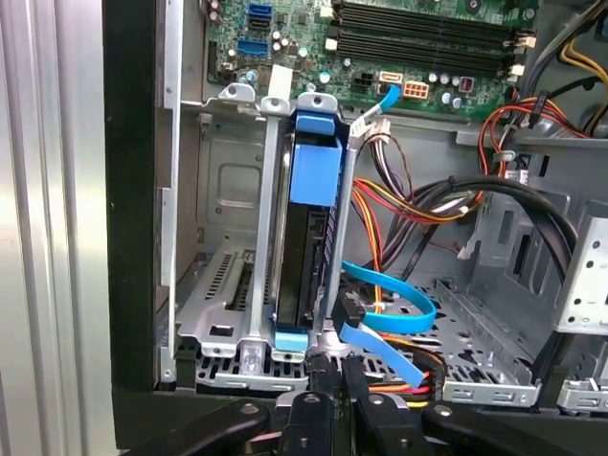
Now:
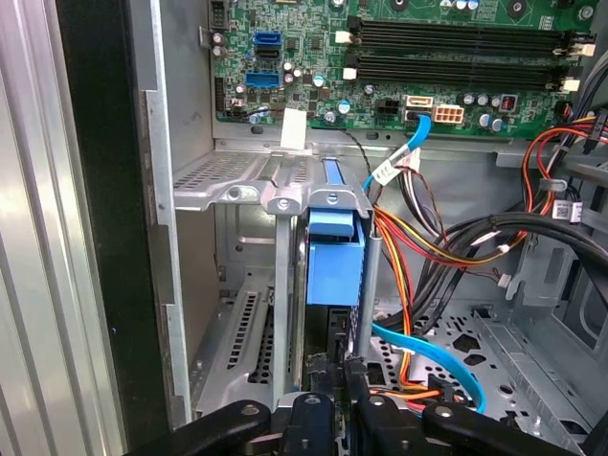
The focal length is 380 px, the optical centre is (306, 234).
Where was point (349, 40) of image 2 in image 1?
[331, 15]
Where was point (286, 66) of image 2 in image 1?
[275, 35]
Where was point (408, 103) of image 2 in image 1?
[381, 78]
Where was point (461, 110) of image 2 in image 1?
[426, 87]
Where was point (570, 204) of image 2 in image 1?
[518, 173]
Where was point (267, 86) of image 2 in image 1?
[257, 53]
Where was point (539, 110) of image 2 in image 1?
[492, 95]
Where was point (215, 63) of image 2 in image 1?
[210, 29]
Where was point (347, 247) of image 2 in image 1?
[327, 149]
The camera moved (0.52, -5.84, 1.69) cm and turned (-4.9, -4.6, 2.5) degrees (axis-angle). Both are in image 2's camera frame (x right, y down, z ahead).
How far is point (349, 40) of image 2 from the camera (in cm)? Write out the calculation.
Match in image 1: (331, 15)
Lens distortion: small
With the camera's turn undone = (331, 15) rotated by (4.9, 4.6, -2.5) degrees = (353, -34)
Shift in y = -34 − 40 = -74 px
Pixels from centre = -34 − 234 = -268 px
Depth = (focal length × move down − pixels from centre × move ahead) / shift = (380 × (-5.84) − (-268) × 1.69) / (-74) = (-2219.2 − (-452.92)) / (-74) = -1766.28 / (-74) = 23.9 cm
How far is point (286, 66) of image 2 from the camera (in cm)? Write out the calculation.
Match in image 1: (275, 35)
Lens distortion: small
With the camera's turn undone = (275, 35) rotated by (4.9, 4.6, -2.5) degrees = (295, -6)
Shift in y = -6 − 66 = -72 px
Pixels from centre = -6 − 234 = -240 px
Depth = (focal length × move down − pixels from centre × move ahead) / shift = (380 × (-5.84) − (-240) × 1.69) / (-72) = (-2219.2 − (-405.6)) / (-72) = -1813.6 / (-72) = 25.2 cm
